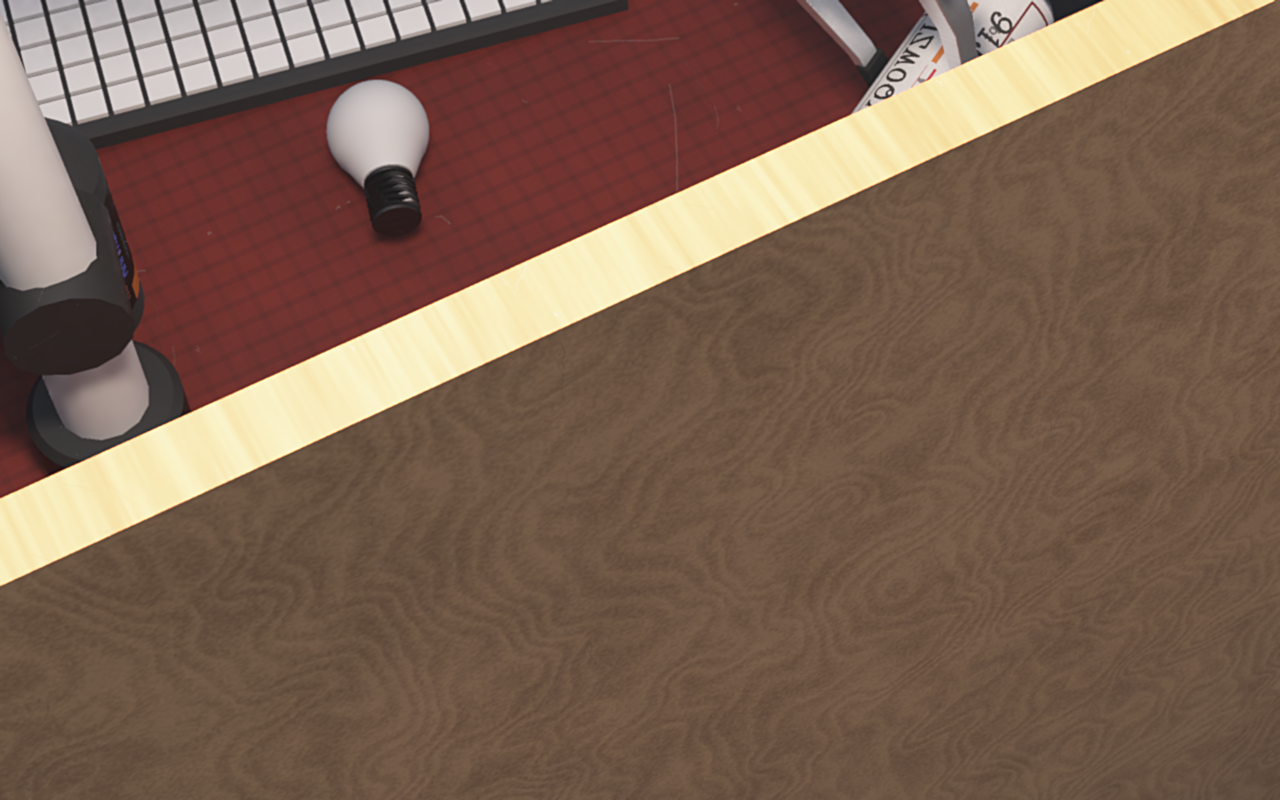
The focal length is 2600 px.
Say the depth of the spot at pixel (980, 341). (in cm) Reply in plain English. That's 70 centimetres.
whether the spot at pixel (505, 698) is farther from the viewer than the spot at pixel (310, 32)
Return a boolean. False
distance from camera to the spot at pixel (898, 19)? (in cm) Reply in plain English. Somewhere near 137 centimetres.
